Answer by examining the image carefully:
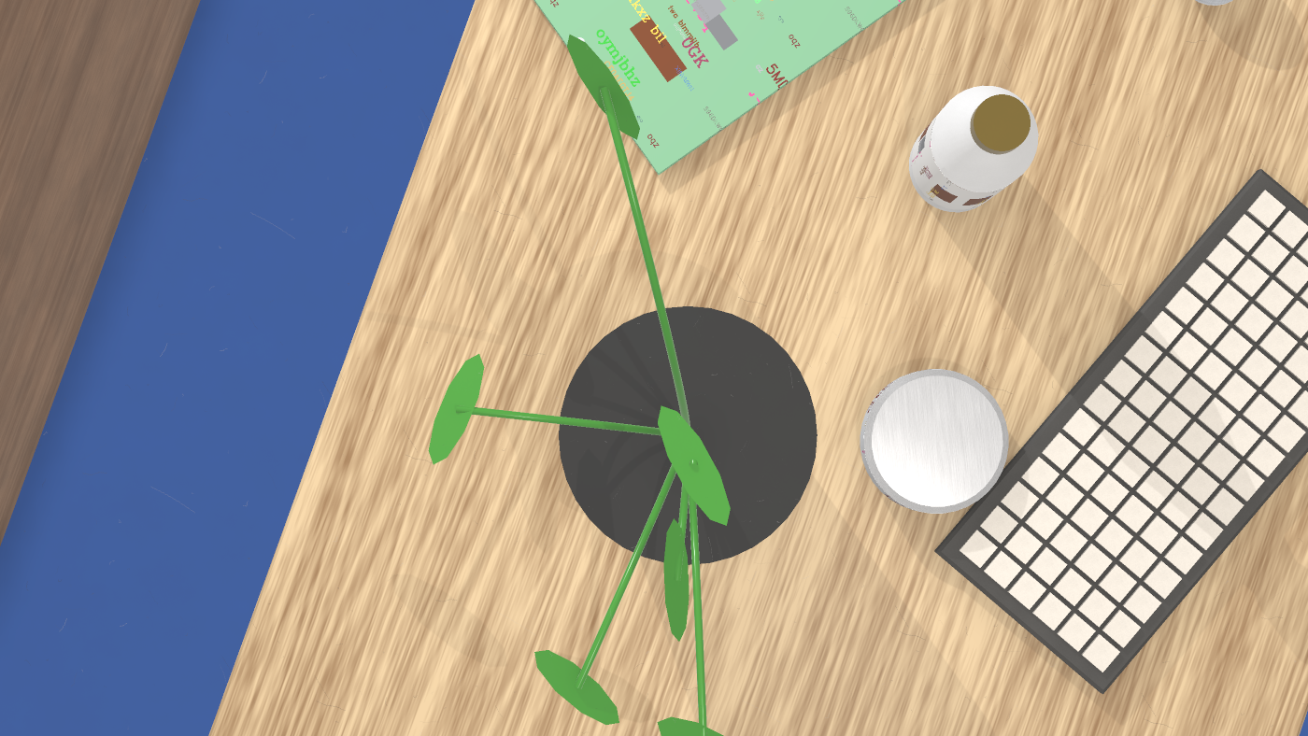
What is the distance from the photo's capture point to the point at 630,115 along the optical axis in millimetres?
1016

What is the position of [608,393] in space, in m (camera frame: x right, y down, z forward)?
(-0.025, 0.014, 1.238)

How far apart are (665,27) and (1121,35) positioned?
0.276 m

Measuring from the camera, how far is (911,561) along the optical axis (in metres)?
1.362

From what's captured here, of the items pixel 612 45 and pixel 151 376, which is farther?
pixel 151 376

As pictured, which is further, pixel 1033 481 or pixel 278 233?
pixel 278 233

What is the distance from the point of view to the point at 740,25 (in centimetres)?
136.3

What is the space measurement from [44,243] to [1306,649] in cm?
105.5

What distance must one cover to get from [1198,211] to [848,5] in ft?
0.803

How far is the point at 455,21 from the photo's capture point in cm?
206.7

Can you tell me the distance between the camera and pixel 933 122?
1.266 m

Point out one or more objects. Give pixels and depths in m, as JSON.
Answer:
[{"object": "can", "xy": [934, 441], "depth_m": 1.329}]

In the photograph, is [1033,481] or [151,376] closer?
[1033,481]

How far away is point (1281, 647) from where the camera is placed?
1360 millimetres

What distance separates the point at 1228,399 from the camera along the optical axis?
1.348 metres

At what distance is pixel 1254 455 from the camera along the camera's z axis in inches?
53.04

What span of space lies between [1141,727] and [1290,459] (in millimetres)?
183

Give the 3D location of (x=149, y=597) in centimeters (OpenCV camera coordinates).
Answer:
(-45.5, 20.7, 204.9)
